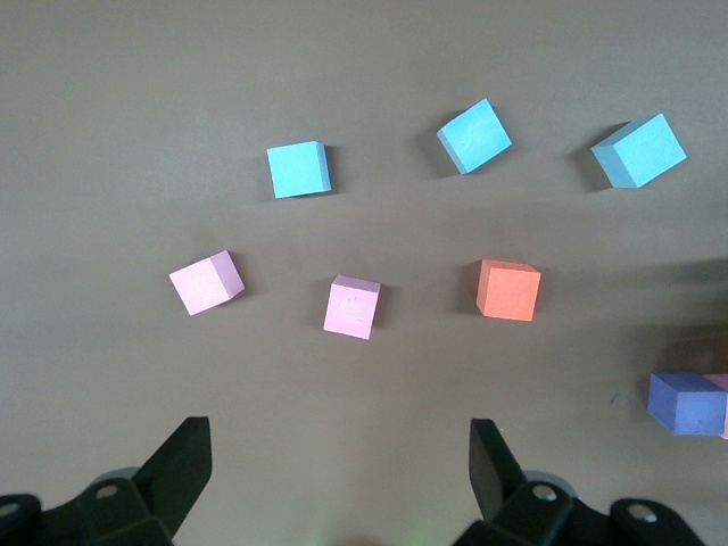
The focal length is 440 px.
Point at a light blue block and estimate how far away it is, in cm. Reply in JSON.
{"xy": [645, 148], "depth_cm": 49.1}
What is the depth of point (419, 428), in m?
0.652
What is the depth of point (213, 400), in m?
0.666
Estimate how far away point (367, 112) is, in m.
0.561
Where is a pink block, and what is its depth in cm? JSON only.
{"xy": [211, 281], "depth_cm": 56.2}
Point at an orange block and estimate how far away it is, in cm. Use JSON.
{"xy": [509, 284], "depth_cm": 53.4}
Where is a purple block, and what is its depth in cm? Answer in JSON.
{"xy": [686, 403], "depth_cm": 55.2}
